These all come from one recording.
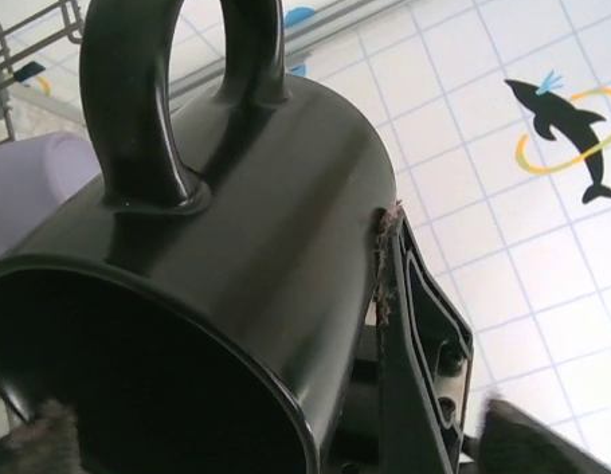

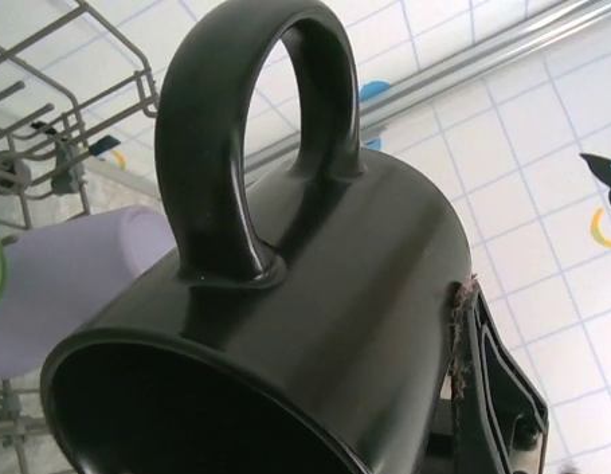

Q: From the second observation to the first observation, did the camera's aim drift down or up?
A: down
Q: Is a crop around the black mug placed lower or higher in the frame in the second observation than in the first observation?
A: lower
